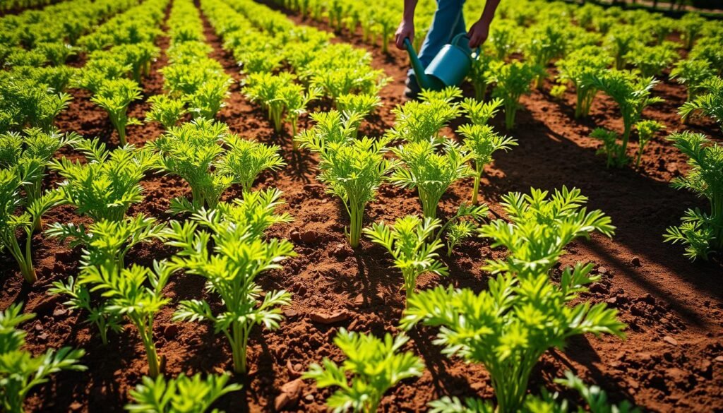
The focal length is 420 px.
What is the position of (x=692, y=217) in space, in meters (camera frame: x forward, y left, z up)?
(3.46, -2.73, -0.09)

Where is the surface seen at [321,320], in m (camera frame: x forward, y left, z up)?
(2.82, 0.27, -0.76)

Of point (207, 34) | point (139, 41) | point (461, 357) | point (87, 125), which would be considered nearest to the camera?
point (461, 357)

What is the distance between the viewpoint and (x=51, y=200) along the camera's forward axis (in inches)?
111

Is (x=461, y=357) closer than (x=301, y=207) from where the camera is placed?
Yes

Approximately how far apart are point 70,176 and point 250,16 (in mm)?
11515

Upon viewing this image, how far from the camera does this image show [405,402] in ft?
7.57

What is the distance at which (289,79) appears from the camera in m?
5.55

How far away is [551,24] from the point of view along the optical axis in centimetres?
784

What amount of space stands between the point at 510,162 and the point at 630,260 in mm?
1893

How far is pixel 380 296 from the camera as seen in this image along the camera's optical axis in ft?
9.98

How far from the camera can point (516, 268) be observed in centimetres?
222

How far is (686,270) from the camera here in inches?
127

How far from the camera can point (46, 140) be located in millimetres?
3467

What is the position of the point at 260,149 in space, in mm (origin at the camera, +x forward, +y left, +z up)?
(3547, 854, 482)

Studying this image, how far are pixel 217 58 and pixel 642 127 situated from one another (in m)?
8.43

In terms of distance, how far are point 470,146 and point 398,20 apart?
21.8 ft

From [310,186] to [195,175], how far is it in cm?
127

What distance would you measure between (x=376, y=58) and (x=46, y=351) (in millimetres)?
8348

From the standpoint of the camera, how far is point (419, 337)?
2.69 m

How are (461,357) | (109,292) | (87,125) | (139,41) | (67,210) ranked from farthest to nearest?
(139,41) > (87,125) > (67,210) > (461,357) > (109,292)

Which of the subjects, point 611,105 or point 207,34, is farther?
point 207,34

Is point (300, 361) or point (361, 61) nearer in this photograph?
point (300, 361)
